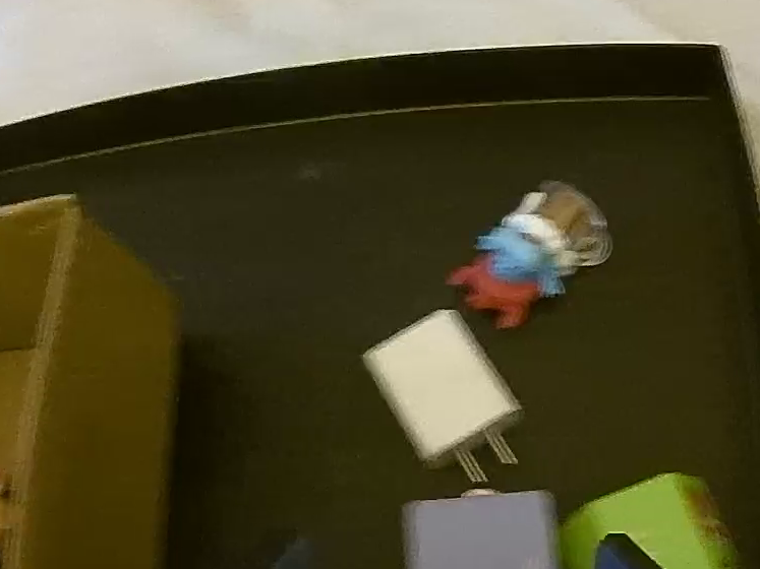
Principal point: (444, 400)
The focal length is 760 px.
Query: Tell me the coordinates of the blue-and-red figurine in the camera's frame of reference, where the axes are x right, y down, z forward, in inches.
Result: (1.0, -1.5, 11.2)
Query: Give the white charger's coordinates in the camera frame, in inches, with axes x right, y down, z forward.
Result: (-0.1, 0.3, 10.6)
